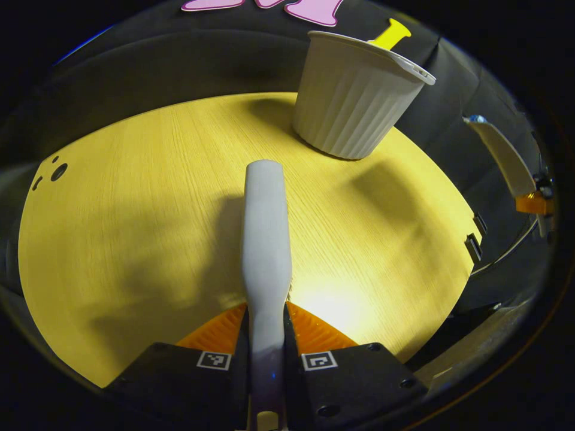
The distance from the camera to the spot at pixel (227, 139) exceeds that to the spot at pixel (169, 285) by 12 cm.
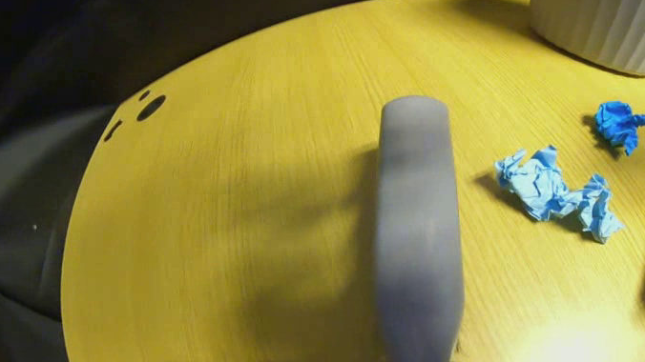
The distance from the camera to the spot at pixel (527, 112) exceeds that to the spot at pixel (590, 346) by 11 cm.
